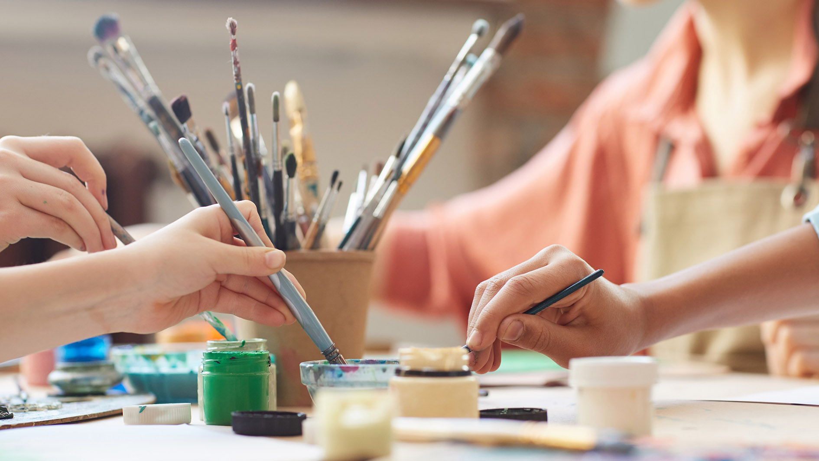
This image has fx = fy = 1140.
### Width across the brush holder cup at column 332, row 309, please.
about 8.4 cm

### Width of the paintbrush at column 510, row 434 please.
about 1.3 cm

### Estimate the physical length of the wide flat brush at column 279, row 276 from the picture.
about 19.0 cm

